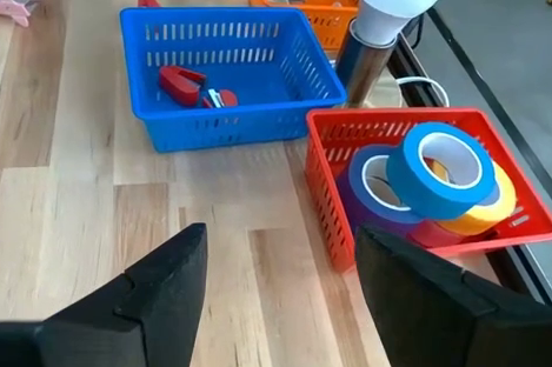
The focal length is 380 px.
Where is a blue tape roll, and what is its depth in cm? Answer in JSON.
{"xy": [438, 199], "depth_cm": 22.5}
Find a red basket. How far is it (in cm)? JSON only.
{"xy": [344, 129], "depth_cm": 28.5}
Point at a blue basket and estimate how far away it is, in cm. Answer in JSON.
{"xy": [247, 46], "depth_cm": 34.5}
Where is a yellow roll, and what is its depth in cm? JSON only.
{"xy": [487, 213], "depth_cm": 25.1}
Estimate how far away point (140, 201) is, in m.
0.27
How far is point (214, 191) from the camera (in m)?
0.28
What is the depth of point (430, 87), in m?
0.37
